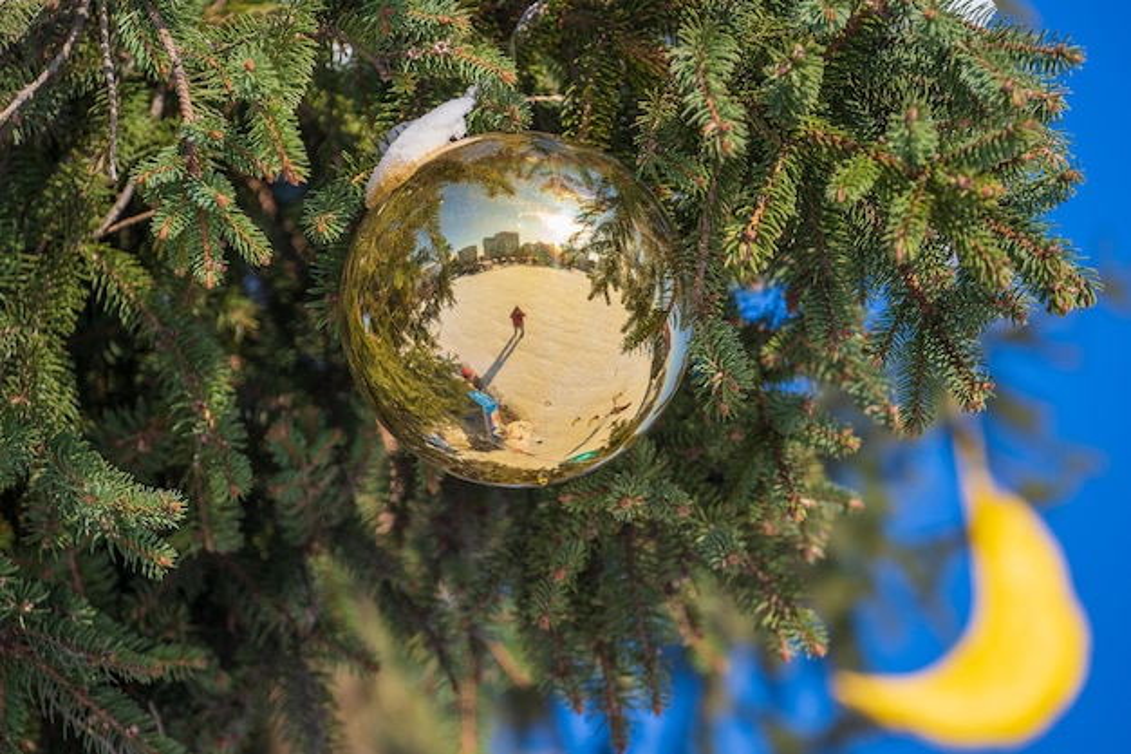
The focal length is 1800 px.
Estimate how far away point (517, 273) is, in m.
0.655
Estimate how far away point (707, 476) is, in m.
0.876
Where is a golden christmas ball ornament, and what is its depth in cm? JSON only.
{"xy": [515, 306], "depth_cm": 65.3}
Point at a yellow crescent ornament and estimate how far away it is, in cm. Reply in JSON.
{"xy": [996, 639], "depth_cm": 124.4}
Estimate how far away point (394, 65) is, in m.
0.747
